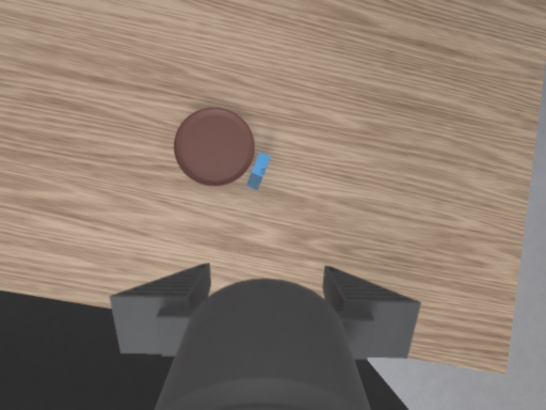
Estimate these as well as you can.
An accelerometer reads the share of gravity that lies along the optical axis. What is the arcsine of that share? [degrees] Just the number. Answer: 84
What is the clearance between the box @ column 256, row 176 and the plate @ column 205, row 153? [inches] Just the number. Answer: 0.3
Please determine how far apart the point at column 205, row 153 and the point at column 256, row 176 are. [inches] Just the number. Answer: 4.0
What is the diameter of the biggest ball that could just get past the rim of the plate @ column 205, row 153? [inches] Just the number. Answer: 5.1
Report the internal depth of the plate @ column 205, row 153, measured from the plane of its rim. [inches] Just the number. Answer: 0.3
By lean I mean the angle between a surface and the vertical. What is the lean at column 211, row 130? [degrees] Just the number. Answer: 90
